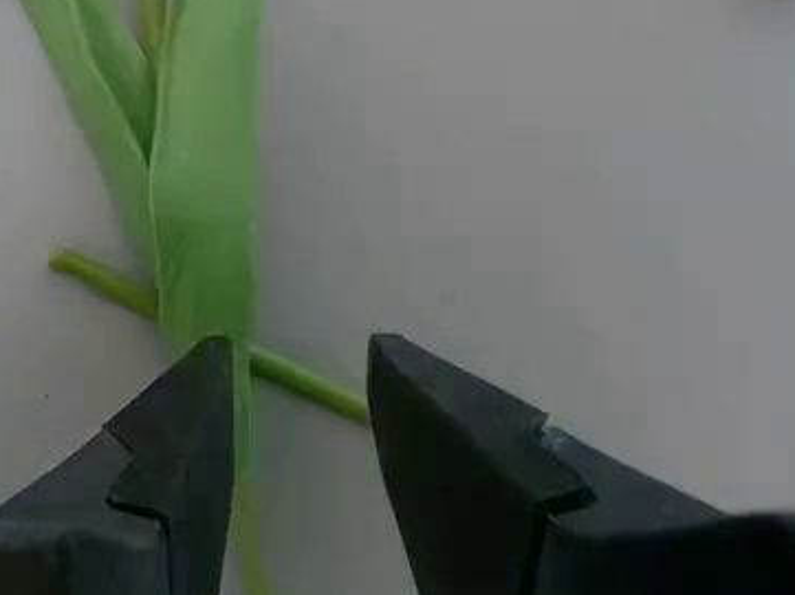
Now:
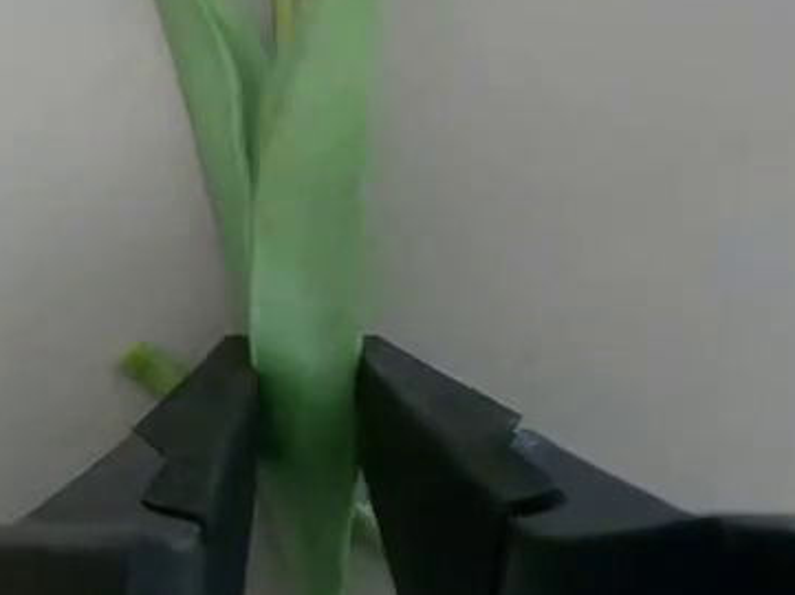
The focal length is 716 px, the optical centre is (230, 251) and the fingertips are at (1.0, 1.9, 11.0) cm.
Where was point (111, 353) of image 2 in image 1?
[39, 259]
